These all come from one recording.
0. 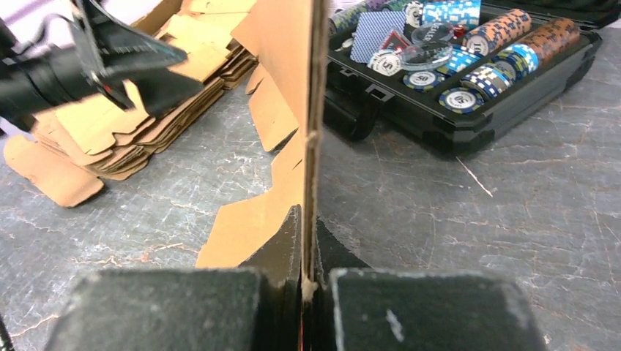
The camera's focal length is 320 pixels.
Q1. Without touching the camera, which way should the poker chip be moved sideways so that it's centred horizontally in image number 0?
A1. Left

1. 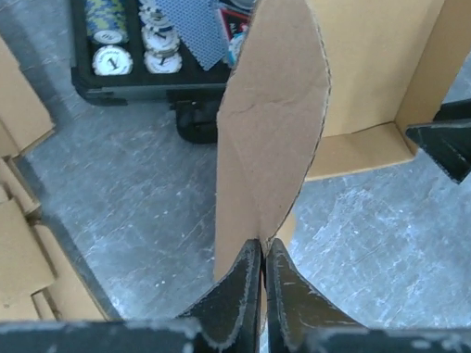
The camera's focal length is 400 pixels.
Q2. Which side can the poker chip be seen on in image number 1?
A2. Left

